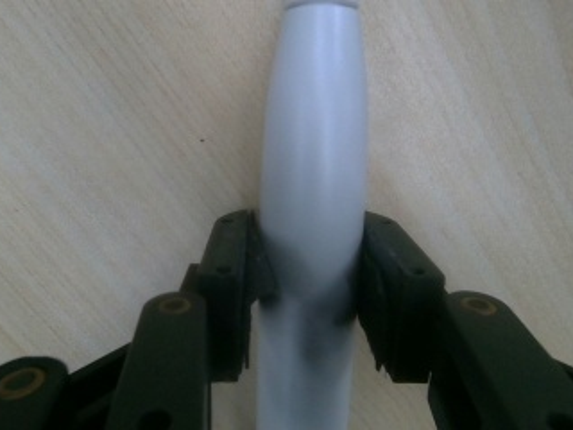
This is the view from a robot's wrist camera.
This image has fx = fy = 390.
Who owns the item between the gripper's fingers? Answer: I can't tell who owns it from the photo.
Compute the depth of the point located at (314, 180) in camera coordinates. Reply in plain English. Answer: It's 3.3 in away.
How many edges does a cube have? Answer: A cube has 12 edges.
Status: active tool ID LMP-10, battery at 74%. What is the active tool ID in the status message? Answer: The active tool ID is LMP-10.
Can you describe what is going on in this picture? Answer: A black two-fingered gripper has its jaws on either side of a smooth, pale grey, rounded object that runs up the middle of the view. Behind it is a light surface with a wood-grain pattern.
